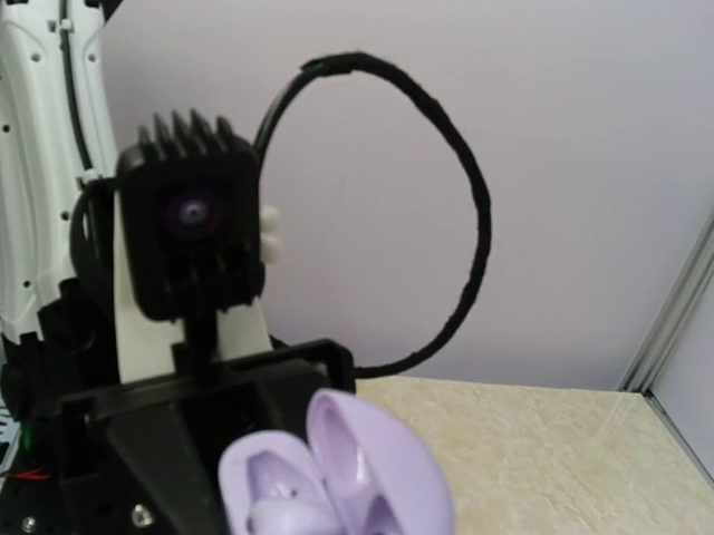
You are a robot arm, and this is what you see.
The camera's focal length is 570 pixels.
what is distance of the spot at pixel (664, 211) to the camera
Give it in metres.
0.707 m

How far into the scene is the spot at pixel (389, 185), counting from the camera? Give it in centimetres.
63.8 cm

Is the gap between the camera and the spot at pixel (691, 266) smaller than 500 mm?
nope

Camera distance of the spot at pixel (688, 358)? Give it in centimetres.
76.3 cm

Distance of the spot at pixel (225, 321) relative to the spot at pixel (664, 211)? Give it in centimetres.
70.2 cm

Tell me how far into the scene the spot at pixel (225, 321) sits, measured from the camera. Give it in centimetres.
18.9 cm

